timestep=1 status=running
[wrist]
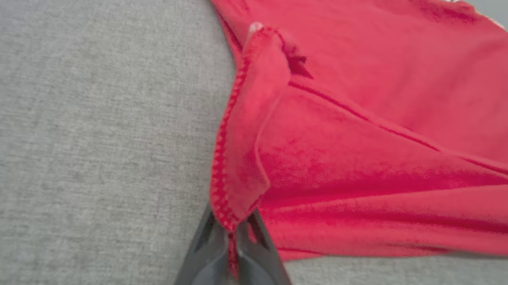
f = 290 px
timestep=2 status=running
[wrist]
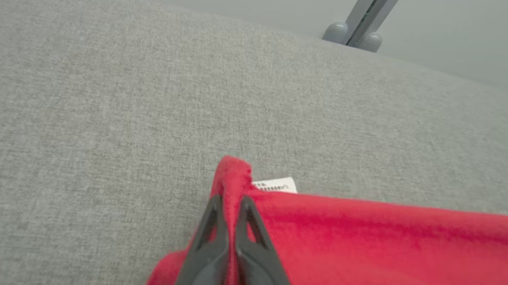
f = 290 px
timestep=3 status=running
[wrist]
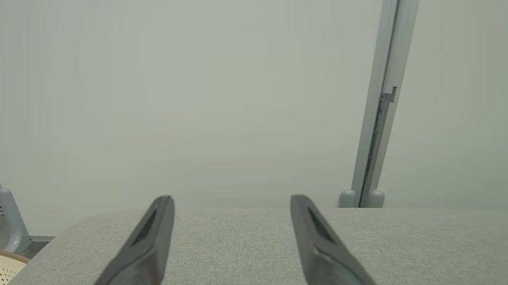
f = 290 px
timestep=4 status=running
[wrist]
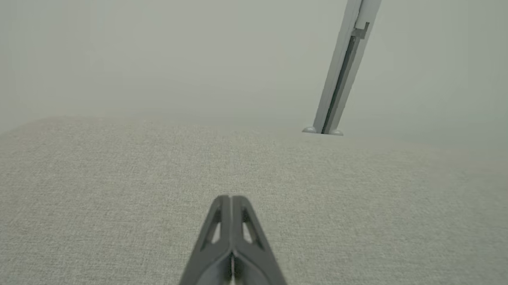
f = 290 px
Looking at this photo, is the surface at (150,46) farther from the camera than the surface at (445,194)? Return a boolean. True
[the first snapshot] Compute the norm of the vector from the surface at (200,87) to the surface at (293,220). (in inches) 2.9 inches
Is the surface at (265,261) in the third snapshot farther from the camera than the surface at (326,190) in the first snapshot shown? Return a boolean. True
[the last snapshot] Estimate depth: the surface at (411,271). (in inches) 9.0 inches
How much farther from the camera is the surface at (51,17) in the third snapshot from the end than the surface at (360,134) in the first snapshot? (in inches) 2.4 inches
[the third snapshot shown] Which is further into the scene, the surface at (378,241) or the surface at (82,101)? The surface at (82,101)
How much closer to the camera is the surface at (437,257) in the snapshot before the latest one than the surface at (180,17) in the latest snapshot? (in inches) 13.8 inches
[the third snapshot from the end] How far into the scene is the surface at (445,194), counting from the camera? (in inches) 7.0 inches
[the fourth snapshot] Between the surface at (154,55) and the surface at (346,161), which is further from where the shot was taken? The surface at (154,55)
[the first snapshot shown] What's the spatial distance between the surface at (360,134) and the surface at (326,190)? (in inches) 1.1 inches
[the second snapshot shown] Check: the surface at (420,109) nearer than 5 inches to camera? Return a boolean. False
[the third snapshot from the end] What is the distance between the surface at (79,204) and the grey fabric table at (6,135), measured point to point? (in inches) 1.9 inches
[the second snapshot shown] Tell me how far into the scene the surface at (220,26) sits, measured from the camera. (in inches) 9.2 inches
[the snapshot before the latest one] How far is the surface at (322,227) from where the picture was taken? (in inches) 3.4 inches
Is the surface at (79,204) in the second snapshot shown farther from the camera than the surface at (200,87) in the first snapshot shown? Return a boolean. False
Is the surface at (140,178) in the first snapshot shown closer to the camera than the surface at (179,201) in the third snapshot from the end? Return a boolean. True
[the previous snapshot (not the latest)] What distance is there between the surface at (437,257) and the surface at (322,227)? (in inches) 12.8 inches
